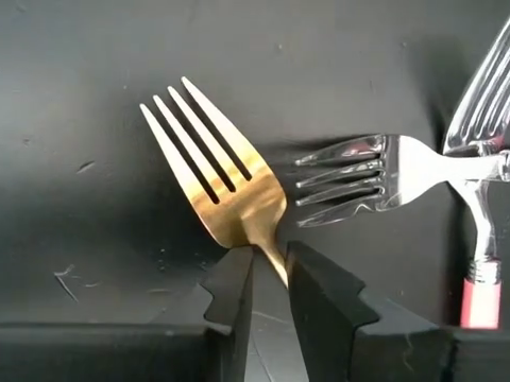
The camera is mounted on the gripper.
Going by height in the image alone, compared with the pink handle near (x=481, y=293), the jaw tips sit higher.
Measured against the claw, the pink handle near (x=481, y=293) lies right.
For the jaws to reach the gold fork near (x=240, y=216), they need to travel 0.009 m left, 0.013 m up and 0.001 m forward.
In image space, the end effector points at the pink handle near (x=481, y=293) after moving down.
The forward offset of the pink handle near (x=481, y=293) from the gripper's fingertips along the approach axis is 0.012 m.
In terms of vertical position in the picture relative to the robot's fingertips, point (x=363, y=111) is further up.
